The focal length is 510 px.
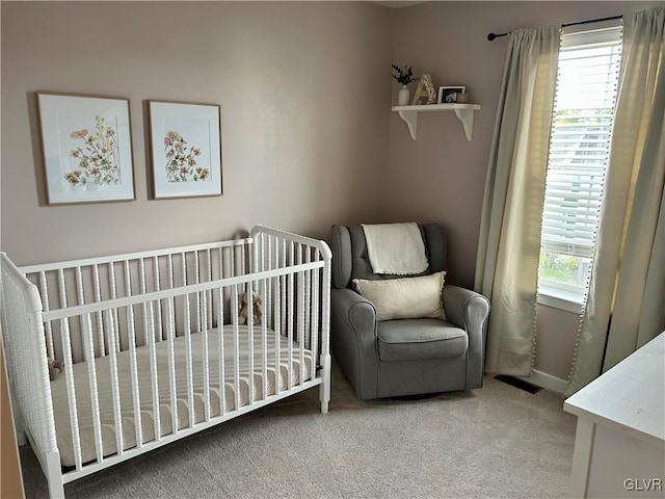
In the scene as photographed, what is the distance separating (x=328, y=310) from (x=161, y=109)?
1.41 metres

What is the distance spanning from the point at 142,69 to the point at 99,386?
1.61m

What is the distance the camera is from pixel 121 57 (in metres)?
2.57

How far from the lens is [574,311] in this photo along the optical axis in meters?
3.01

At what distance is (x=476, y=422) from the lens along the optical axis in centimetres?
278

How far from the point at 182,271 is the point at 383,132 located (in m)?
1.86

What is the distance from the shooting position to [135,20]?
259 cm

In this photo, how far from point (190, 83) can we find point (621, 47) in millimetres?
2284

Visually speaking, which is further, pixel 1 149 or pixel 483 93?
pixel 483 93

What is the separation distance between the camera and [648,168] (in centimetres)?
250

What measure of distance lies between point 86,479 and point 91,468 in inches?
12.4

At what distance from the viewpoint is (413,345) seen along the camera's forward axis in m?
2.82

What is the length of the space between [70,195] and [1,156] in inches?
13.1

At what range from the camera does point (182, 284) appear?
9.86 ft

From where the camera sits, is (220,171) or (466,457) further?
(220,171)

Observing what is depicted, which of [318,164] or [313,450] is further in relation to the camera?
[318,164]

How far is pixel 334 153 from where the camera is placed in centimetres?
360

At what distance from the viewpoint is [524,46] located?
9.69 feet

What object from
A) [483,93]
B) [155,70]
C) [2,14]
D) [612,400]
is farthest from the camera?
[483,93]

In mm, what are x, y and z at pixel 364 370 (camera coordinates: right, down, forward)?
(177, 675, 2834)

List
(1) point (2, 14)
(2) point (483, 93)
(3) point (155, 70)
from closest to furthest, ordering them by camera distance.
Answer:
(1) point (2, 14) → (3) point (155, 70) → (2) point (483, 93)

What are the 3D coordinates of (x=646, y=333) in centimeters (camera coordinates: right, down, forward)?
(159, 42, 257)

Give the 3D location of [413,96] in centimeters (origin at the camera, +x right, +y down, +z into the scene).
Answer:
(59, -112, 373)
